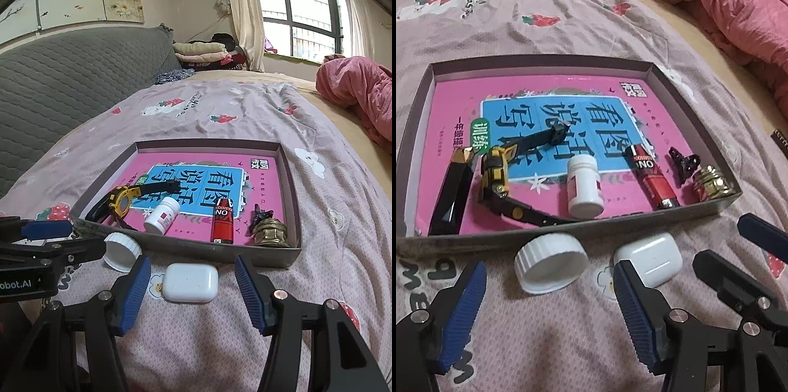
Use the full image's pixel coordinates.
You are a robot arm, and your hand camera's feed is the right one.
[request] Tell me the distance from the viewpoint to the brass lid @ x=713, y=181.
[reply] Maybe 8.8 inches.
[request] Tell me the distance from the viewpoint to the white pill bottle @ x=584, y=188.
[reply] Maybe 7.5 inches.
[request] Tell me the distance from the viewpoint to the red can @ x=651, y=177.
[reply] Maybe 9.3 inches.
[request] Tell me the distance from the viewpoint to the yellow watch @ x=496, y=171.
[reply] Maybe 6.4 inches.
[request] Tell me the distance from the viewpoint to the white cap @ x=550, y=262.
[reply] Maybe 6.3 inches.
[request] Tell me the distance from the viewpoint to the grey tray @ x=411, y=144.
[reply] Maybe 7.3 inches.
